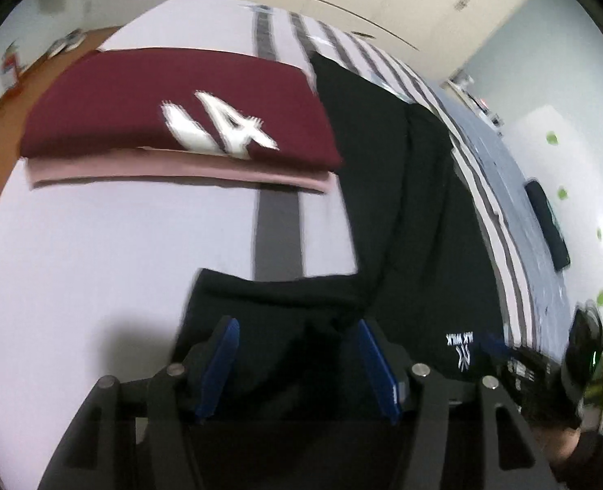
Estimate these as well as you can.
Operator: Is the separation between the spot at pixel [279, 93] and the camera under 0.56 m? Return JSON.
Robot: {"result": true}
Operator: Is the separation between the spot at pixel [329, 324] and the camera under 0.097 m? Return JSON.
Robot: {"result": false}
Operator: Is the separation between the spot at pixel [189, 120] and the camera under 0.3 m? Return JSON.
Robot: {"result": true}
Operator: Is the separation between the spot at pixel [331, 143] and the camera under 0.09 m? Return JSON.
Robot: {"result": false}
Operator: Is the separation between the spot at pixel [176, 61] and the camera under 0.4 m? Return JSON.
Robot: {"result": true}
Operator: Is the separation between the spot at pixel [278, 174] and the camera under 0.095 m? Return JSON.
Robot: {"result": false}
